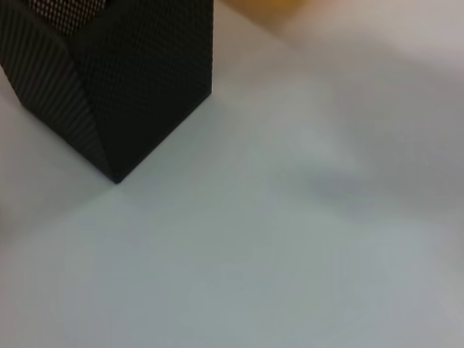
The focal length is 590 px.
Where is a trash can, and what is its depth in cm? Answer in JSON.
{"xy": [113, 72], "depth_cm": 21.8}
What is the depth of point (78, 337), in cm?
26.1
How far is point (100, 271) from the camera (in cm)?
27.2
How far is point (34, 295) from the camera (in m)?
0.269
